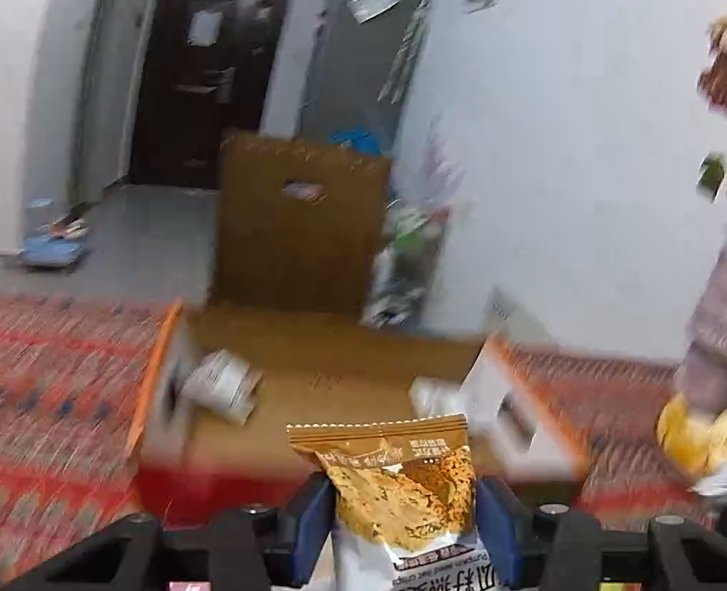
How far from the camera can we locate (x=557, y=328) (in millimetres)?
1308

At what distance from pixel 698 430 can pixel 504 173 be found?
51.71 inches

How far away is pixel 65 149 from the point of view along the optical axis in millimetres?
2838

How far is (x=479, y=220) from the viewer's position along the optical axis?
6.055 feet

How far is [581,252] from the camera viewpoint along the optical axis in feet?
4.130

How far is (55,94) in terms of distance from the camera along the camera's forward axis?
8.031ft

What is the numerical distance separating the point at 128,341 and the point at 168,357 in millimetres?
154

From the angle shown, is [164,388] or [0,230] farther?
[0,230]

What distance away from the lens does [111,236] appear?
3.106 m

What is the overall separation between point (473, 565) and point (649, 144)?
1.174 m

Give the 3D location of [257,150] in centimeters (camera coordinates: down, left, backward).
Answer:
(-33.1, 24.2, -116.1)

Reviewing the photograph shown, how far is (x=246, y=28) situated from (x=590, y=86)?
12.149 feet

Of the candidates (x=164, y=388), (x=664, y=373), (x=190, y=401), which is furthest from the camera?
(x=664, y=373)

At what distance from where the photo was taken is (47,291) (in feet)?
7.333

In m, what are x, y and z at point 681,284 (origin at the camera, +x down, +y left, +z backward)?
(-0.037, -0.622, -0.912)

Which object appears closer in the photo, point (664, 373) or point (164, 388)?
point (164, 388)

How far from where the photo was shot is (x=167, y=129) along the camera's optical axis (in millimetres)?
4280
